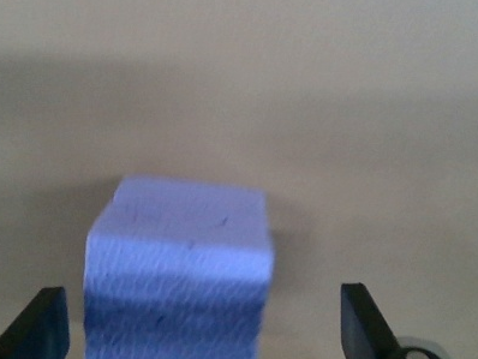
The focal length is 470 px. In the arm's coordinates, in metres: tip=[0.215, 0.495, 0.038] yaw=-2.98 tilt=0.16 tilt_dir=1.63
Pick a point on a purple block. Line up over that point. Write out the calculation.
Purple block: pixel (177, 300)
Going straight down, the gripper lands at: (206, 291)
Error right in the picture ≈ -0.007 m
Error up in the picture ≈ 0.013 m
Picture right, in the arm's axes = (cos(yaw), sin(yaw)) = (cos(-2.98), sin(-2.98)) = (-0.987, -0.161)
Picture up, in the arm's axes = (-sin(yaw), cos(yaw)) = (0.161, -0.987)
Move = error right * picture right + error up * picture up = -0.007 * (-0.987, -0.161) + 0.013 * (0.161, -0.987) = (0.009, -0.012) m
New position = tip + move = (0.215, 0.495) + (0.009, -0.012) = (0.224, 0.483) m
Distance to move = sqrt(0.009^2 + (-0.012)^2) = 0.015 m
Lined up to begin with (within 0.02 m)? 0.015 < 0.02, so yes
